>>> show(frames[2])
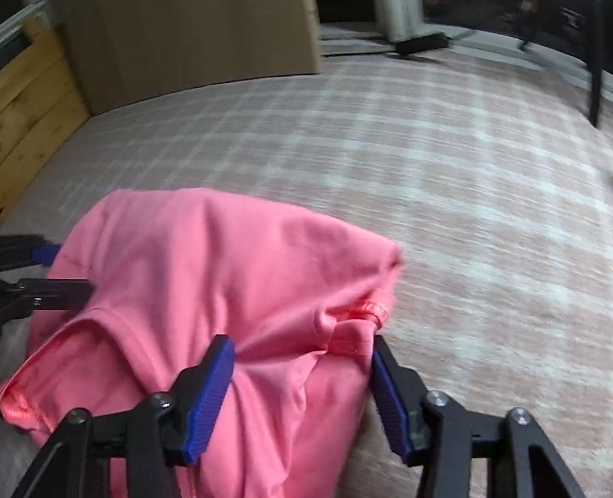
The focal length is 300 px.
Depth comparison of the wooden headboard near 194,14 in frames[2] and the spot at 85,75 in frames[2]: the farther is the spot at 85,75 in frames[2].
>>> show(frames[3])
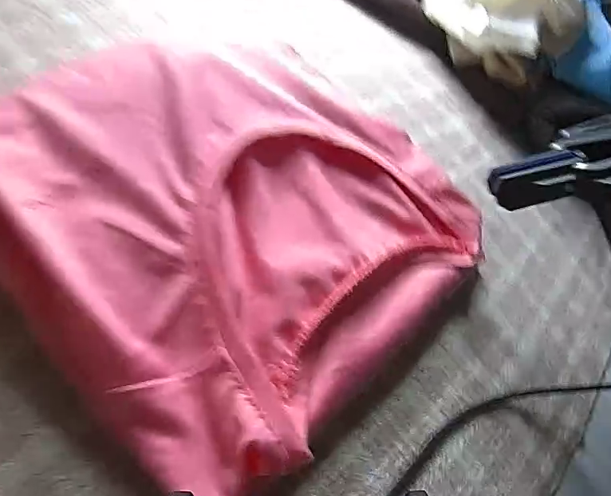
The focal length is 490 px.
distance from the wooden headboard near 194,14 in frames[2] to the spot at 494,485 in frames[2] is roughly fifty centimetres
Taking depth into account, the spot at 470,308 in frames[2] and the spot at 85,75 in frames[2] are seventy-five centimetres apart.
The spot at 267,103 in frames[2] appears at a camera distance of thirty-one centimetres.
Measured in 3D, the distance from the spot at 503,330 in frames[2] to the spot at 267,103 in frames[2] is thirty-one centimetres.
